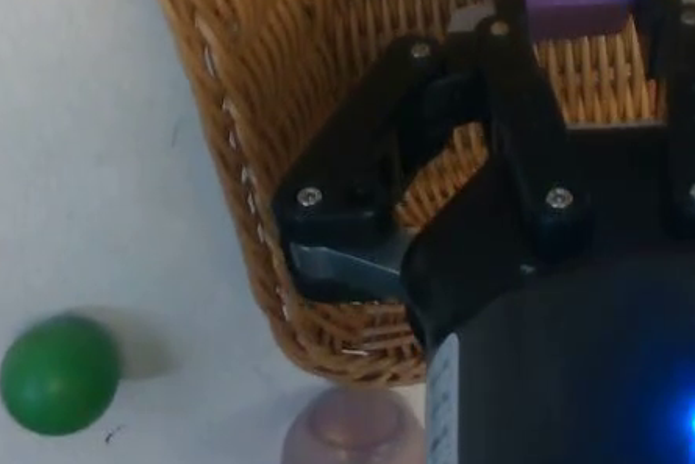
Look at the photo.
Does a push to the left in the image carry the cup seen at (355, 436) toward or away from the green ball seen at (57, 374)? toward
To widen the gap between the cup seen at (355, 436) and the green ball seen at (57, 374) by nudging only the green ball seen at (57, 374), which side of the green ball seen at (57, 374) do you touch, left or right, in the camera's view? right
